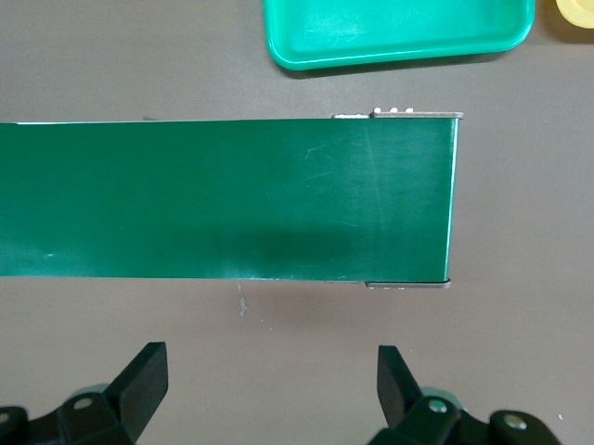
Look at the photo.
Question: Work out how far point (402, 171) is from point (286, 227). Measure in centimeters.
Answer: 11.6

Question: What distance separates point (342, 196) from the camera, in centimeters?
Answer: 32.6

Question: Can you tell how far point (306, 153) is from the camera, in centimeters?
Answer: 32.0

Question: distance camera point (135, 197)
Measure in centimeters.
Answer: 33.4

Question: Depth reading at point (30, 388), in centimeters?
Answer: 46.3

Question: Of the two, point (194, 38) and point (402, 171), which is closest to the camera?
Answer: point (402, 171)

